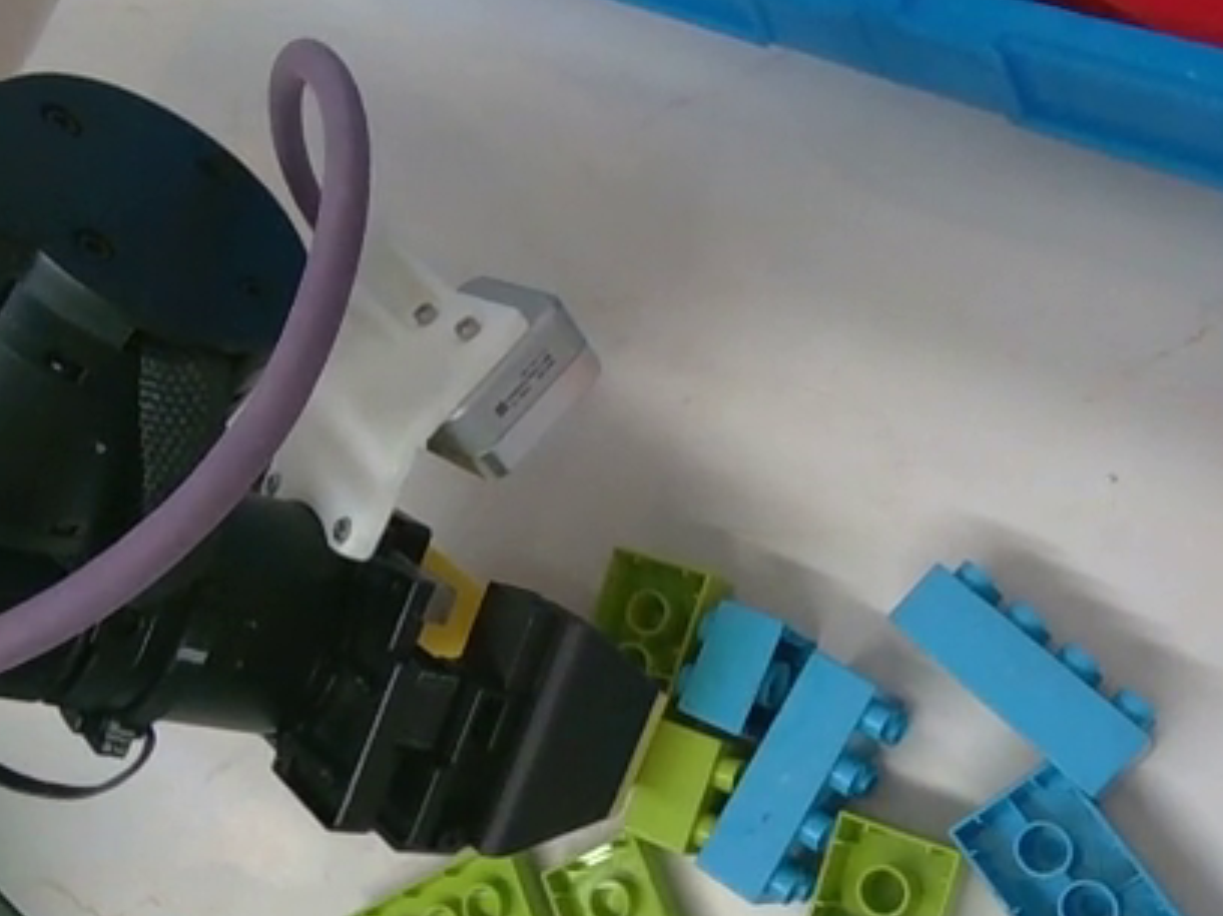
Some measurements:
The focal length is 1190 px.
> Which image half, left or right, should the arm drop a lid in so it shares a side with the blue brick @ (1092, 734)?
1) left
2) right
2
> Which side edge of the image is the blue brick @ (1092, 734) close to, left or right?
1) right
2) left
1
